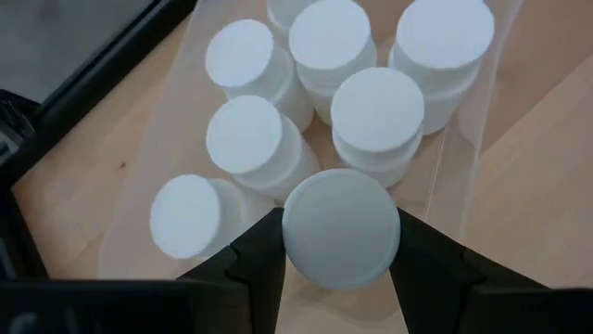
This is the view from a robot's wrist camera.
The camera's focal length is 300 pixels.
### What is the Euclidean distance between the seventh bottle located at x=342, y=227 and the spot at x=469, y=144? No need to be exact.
around 5 inches

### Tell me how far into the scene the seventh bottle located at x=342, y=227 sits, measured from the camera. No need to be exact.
around 4 inches

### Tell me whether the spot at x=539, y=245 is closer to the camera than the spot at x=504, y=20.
yes

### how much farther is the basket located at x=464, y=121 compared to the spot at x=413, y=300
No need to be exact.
around 4 inches

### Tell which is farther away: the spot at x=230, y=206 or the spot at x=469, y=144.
the spot at x=469, y=144

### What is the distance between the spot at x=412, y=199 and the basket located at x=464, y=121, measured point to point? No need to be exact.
around 2 inches

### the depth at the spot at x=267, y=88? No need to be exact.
around 6 inches

